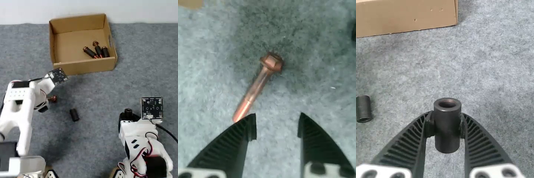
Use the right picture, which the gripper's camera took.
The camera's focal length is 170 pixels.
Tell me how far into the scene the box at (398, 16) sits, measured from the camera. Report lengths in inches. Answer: Roughly 10.4 in.
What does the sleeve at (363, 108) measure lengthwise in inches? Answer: Roughly 1.4 in.
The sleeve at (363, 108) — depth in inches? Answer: Roughly 8.9 in.
